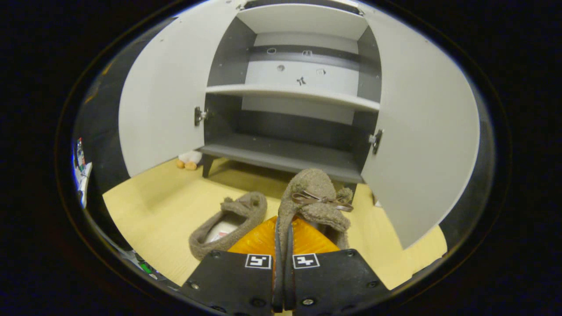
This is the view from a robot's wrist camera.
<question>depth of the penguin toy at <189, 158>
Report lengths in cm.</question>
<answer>44.9 cm.</answer>
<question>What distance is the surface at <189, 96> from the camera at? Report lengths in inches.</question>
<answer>10.4 in.</answer>
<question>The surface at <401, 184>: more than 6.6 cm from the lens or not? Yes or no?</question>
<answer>Yes.</answer>
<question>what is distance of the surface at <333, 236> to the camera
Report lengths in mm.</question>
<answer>121 mm.</answer>
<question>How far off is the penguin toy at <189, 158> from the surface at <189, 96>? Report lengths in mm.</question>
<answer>277 mm.</answer>
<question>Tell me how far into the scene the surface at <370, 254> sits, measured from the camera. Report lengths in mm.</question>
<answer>191 mm.</answer>
